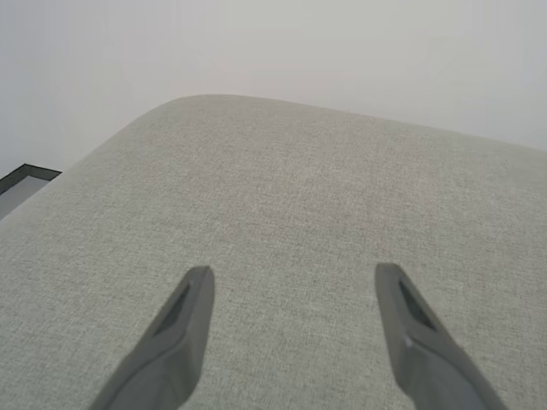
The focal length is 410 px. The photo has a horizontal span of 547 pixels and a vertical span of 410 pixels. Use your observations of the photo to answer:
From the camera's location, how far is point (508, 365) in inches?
7.60

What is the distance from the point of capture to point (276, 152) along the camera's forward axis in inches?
14.30

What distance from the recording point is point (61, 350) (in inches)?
8.10

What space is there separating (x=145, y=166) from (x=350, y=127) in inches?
7.98

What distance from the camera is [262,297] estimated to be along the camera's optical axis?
22.8 cm

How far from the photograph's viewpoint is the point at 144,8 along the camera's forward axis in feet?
2.29

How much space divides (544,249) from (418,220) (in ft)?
0.28

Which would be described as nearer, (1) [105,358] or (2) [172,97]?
(1) [105,358]

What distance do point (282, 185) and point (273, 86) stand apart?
1.387ft

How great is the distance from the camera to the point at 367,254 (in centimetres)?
25.4

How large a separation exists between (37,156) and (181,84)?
17.69 inches

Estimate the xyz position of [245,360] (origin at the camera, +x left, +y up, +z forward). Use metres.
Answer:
(0.014, -0.078, 0.198)

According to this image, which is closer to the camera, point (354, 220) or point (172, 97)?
point (354, 220)

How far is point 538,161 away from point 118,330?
15.32 inches

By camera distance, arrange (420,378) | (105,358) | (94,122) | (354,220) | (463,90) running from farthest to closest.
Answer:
(94,122), (463,90), (354,220), (105,358), (420,378)

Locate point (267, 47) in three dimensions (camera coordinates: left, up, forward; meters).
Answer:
(0.008, 0.250, 0.669)

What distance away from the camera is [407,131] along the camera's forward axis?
1.405ft

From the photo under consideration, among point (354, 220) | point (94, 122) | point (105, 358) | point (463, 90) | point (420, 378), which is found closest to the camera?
point (420, 378)

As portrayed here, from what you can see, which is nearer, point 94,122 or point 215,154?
point 215,154

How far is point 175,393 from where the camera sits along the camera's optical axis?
7.7 centimetres

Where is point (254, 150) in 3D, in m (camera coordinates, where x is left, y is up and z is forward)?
(0.016, 0.048, 0.366)

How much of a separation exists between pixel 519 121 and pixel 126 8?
65.8 centimetres

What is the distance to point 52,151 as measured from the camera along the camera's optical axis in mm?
947
